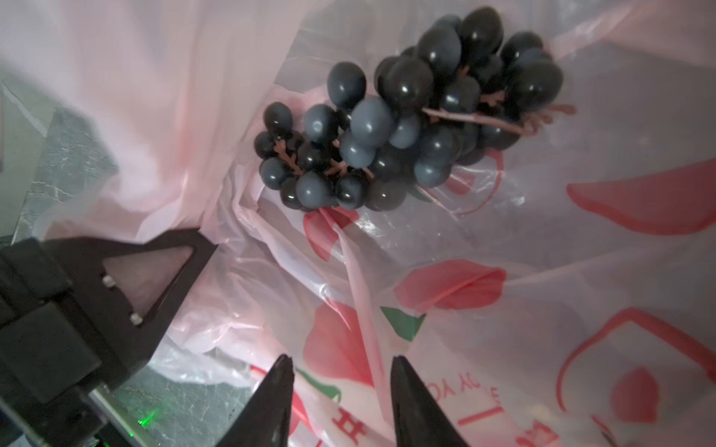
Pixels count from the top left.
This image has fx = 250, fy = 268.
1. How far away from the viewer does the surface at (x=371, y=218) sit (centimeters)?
About 16 centimeters.
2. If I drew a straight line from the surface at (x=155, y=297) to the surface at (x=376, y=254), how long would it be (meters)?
About 0.12 meters.
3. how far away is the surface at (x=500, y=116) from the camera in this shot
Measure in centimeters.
About 12 centimeters.
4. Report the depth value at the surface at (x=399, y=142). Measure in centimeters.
About 11 centimeters.
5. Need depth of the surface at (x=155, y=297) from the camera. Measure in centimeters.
About 13 centimeters.
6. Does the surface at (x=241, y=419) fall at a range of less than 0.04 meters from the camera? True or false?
False.
